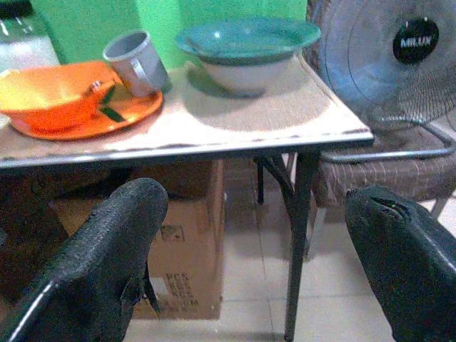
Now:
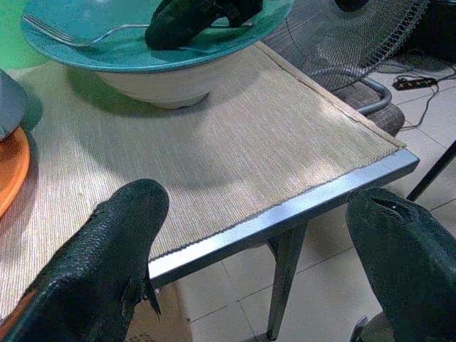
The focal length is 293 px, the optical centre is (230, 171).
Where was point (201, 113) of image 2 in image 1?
[255, 101]
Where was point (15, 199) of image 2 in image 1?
[149, 118]
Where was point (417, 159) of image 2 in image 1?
[371, 136]
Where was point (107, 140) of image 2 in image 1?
[199, 103]
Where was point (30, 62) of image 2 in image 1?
[172, 66]
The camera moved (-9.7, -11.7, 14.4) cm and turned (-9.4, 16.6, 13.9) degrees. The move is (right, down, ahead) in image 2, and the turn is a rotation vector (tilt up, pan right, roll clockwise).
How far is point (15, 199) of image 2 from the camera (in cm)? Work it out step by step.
Same point in image 1: (149, 118)
Lens distortion: small
Without the rotation = (149, 118) rotated by (9.4, -16.6, -13.9) degrees = (21, 92)
Disparity in y = 92 − 199 = -107 px
Pixels from centre = 92 − 171 = -79 px
Depth = (focal length × move down − pixels from centre × move ahead) ÷ disparity = (293 × (-11.7) − (-79) × 14.4) ÷ (-107) = (-3428.1 − (-1137.6)) ÷ (-107) = -2290.5 ÷ (-107) = 21.4 cm
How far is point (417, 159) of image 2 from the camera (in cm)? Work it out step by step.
Same point in image 1: (371, 136)
Lens distortion: small
Without the rotation = (371, 136) rotated by (9.4, -16.6, -13.9) degrees = (264, 69)
Disparity in x = 264 − 417 = -153 px
Pixels from centre = 264 − 230 = 34 px
Depth = (focal length × move right − pixels from centre × move ahead) ÷ disparity = (293 × (-9.7) − 34 × 14.4) ÷ (-153) = (-2842.1 − 489.6) ÷ (-153) = -3331.7 ÷ (-153) = 21.8 cm
